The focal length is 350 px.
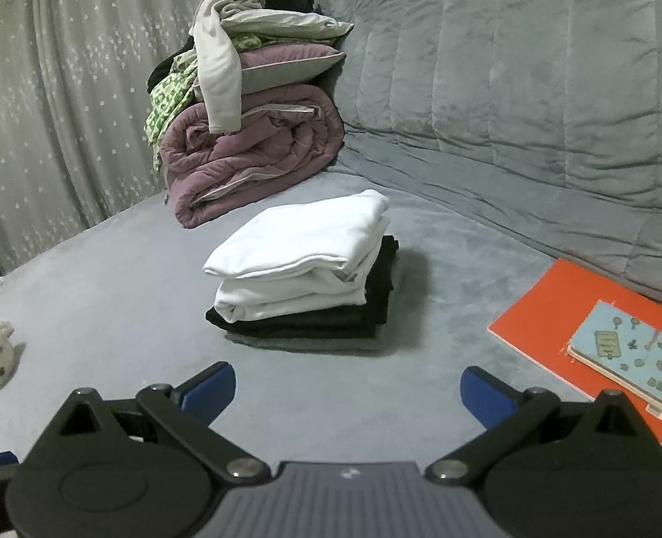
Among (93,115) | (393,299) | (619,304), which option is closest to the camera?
(619,304)

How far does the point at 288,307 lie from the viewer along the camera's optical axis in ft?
1.147

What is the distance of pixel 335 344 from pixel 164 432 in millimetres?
292

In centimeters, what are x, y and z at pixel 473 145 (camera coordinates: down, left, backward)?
(-21.0, -23.6, -52.7)

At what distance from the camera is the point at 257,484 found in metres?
0.054

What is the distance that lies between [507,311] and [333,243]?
7.82 inches

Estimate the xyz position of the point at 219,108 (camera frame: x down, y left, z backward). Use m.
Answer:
(-0.372, 0.260, -0.720)

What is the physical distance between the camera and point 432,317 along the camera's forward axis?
369 mm

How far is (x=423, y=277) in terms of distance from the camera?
1.411 ft

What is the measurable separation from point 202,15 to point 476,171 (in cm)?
80.3

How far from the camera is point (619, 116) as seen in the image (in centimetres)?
27.6

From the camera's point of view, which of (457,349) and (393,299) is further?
(393,299)

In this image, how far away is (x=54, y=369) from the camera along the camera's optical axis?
433mm

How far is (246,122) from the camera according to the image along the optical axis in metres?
0.803

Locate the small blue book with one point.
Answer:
[646,364]

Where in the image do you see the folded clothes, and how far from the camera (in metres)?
(307, 276), 0.325 metres

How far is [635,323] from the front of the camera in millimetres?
248

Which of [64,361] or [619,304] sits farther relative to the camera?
[64,361]

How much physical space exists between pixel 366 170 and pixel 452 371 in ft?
1.964

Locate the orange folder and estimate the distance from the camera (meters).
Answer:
(549, 313), 0.314 meters
